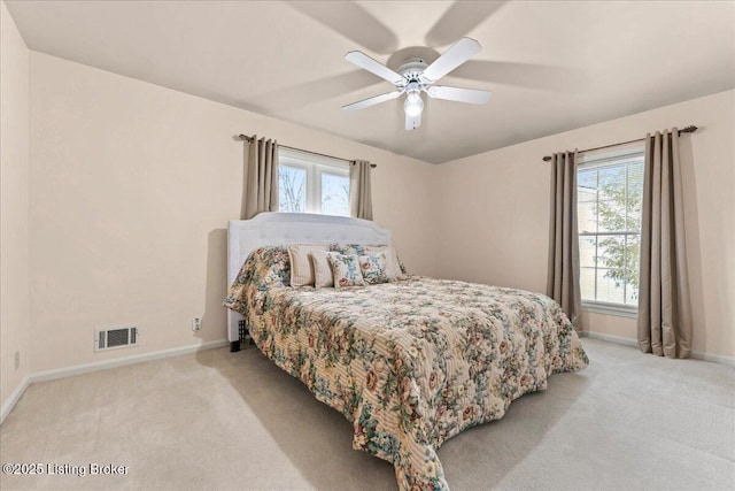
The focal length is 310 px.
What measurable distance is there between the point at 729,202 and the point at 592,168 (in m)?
1.19

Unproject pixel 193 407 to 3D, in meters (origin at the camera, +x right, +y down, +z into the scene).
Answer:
(-1.11, 1.03, 1.94)

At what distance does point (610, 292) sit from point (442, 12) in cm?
347

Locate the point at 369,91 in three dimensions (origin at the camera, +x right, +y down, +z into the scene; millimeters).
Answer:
(16, -1415, 2807)

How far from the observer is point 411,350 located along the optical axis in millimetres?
1386

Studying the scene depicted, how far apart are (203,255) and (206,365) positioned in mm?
1027

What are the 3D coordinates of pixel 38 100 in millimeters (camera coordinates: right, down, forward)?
(-2472, -1087, 2293)

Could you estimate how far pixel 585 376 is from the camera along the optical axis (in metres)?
2.46

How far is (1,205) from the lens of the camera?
1.82m

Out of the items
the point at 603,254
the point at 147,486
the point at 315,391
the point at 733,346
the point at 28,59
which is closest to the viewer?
the point at 147,486

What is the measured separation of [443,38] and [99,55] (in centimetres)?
257

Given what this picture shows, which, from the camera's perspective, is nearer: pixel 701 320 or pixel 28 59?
pixel 28 59

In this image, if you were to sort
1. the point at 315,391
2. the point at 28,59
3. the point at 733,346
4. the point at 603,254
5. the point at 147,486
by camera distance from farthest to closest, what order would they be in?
the point at 603,254 > the point at 733,346 > the point at 28,59 > the point at 315,391 > the point at 147,486

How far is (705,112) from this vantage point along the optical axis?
2.86 m

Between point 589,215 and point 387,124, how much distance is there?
265cm

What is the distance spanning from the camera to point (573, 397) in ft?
6.94

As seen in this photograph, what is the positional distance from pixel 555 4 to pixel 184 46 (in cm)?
245

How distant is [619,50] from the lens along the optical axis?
85.4 inches

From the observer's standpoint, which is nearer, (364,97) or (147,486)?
(147,486)

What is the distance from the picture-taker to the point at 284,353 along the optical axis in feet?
7.04

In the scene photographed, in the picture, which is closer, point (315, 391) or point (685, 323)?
point (315, 391)

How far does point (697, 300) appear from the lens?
2.90 m

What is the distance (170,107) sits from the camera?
2.83m
